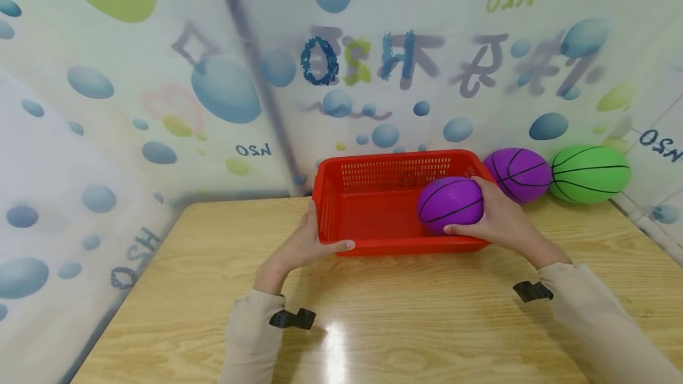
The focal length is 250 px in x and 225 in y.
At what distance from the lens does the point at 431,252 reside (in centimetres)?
49.0

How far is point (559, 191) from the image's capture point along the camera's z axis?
52.3cm

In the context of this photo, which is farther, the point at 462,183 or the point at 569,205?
the point at 569,205

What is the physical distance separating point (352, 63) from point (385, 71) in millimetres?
63

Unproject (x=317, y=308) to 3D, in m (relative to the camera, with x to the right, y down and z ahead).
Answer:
(-0.051, 0.227, 0.444)

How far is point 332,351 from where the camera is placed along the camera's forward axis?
0.39 m

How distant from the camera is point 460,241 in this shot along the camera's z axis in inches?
19.08

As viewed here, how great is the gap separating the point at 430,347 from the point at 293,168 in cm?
46.1

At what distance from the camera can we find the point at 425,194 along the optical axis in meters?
0.45

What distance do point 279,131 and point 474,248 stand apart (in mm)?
460

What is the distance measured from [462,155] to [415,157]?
99 mm

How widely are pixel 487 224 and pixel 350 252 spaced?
0.25 metres

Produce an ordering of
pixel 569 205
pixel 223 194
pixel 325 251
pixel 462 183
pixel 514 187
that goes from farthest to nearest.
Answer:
pixel 223 194 → pixel 569 205 → pixel 514 187 → pixel 462 183 → pixel 325 251

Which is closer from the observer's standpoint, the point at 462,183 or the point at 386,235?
the point at 462,183

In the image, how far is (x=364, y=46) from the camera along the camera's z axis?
43.2 centimetres

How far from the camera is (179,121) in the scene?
515 millimetres

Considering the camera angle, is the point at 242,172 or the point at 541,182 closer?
the point at 541,182

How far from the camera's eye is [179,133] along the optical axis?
53.7 centimetres

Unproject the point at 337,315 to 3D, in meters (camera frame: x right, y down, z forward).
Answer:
(-0.016, 0.233, 0.427)

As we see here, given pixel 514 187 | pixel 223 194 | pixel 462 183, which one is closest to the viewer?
pixel 462 183

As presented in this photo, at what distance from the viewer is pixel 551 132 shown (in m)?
0.54

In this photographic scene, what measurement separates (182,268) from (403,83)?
0.60 metres

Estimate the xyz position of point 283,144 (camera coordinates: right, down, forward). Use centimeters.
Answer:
(-13.6, -11.2, 54.6)
